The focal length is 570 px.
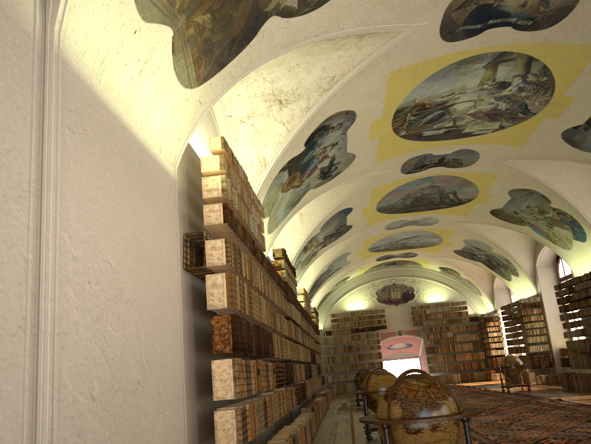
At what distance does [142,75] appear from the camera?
19.3 ft

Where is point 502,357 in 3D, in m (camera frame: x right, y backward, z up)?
(11.97, -32.71, -7.79)

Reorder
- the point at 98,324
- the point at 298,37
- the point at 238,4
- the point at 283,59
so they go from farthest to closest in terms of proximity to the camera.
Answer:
the point at 283,59, the point at 298,37, the point at 238,4, the point at 98,324

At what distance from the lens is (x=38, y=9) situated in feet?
13.9

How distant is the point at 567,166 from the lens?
57.5 ft

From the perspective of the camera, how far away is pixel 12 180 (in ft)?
12.0

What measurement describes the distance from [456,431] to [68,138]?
449 cm

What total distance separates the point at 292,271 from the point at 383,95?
7.45 meters

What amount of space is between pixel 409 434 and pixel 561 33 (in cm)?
890

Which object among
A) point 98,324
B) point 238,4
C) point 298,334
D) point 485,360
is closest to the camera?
point 98,324

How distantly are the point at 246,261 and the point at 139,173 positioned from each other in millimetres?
3222

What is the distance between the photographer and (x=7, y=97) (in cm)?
371

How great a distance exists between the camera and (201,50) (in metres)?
6.86

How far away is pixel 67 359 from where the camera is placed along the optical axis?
394 centimetres

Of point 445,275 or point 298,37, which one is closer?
point 298,37

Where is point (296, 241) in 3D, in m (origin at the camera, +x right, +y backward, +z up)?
(0.04, -19.29, -0.65)

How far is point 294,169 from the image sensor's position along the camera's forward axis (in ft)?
43.0

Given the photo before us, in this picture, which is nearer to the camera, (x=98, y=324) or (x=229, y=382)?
(x=98, y=324)

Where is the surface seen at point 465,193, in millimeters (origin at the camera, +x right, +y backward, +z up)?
(6341, -21139, 1048)

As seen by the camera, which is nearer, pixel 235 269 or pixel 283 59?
pixel 235 269

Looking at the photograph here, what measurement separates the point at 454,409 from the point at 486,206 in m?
17.7

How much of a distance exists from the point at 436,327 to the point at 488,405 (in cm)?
1876

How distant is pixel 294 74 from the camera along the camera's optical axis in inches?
415
